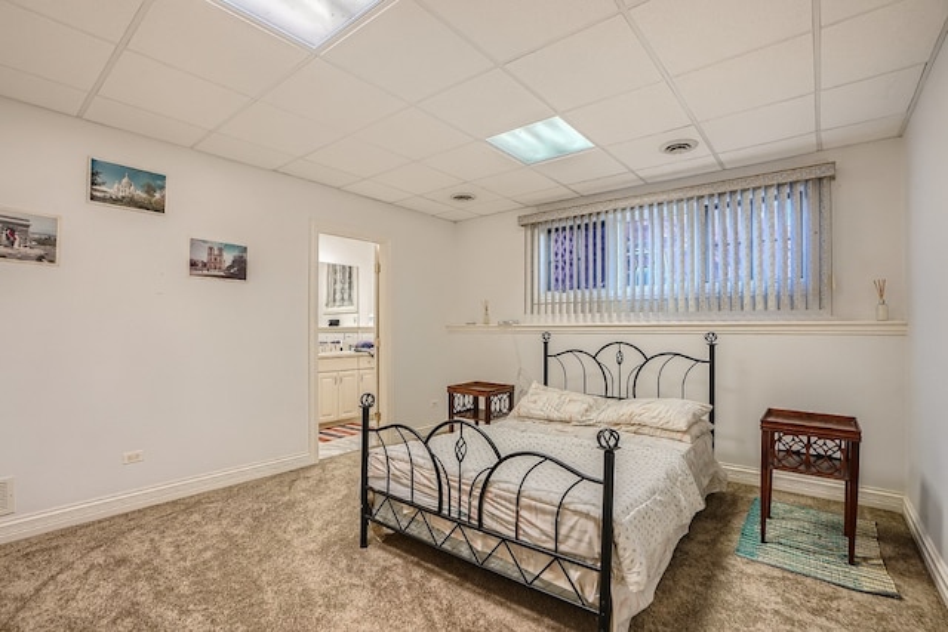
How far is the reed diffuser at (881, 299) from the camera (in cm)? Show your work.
Edges: (879, 278), (881, 320)
Real size ≈ 30.3 cm
Apparent size = √((881 - 879)² + (320 - 278)²) = 42 px
Focal length ≈ 450 px
Distance = focal length · real size / apparent size = 450 · 30.3 / 42 = 324.6 cm
